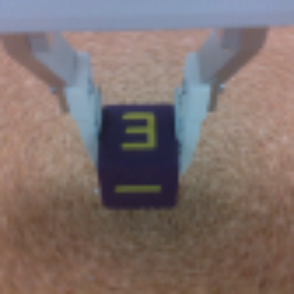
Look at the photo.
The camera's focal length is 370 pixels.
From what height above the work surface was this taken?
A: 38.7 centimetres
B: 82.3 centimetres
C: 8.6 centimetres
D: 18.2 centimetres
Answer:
D: 18.2 centimetres
